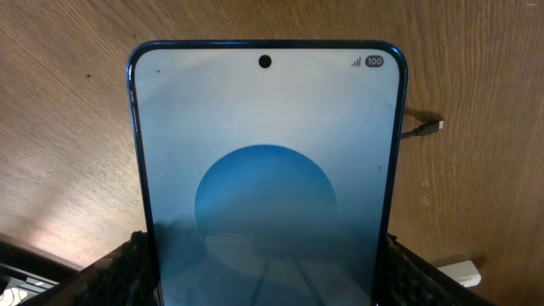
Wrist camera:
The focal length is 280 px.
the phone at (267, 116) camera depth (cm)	8
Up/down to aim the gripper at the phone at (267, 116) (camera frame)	up
